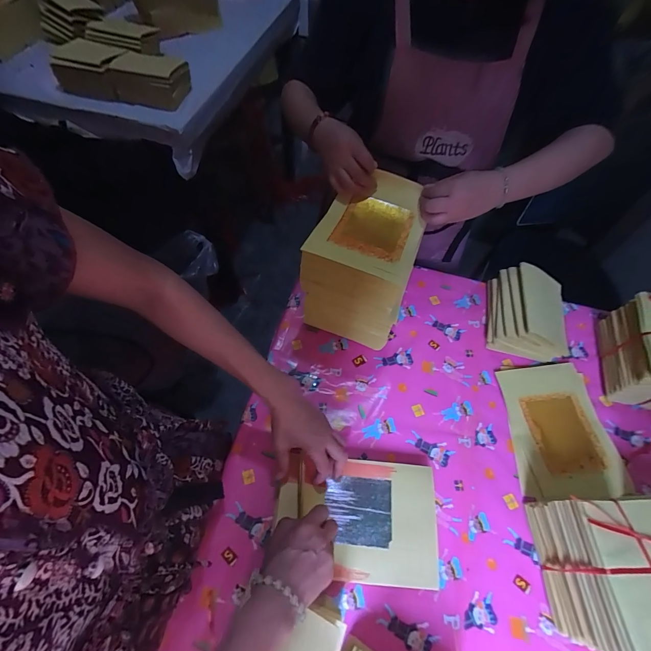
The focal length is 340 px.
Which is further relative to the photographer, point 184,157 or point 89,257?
point 184,157

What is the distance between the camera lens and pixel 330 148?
0.593 m

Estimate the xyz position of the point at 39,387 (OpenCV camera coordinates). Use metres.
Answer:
(-0.175, 0.038, 0.208)

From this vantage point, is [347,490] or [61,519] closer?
[61,519]

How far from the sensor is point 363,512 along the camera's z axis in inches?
19.87

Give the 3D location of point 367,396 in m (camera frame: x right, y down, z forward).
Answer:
(0.076, 0.130, 0.623)

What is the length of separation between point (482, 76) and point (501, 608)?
2.697ft

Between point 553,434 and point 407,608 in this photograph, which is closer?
point 407,608

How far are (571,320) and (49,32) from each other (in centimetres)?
162.1

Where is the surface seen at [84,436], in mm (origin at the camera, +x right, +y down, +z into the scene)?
(-161, 74, 227)

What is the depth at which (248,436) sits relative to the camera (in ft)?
1.918

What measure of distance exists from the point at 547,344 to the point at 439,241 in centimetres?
33.2

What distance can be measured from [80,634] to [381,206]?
23.74 inches

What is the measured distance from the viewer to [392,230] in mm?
555

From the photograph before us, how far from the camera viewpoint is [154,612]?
1.138 ft

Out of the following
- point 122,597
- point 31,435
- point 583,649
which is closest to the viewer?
point 31,435

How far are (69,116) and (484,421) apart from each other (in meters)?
1.283

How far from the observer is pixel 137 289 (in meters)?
0.362

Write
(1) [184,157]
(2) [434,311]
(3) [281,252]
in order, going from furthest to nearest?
(3) [281,252] → (1) [184,157] → (2) [434,311]

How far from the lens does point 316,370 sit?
0.651m

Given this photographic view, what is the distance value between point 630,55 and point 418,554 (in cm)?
122.7

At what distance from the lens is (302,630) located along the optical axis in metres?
0.381

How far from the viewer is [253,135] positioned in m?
1.663
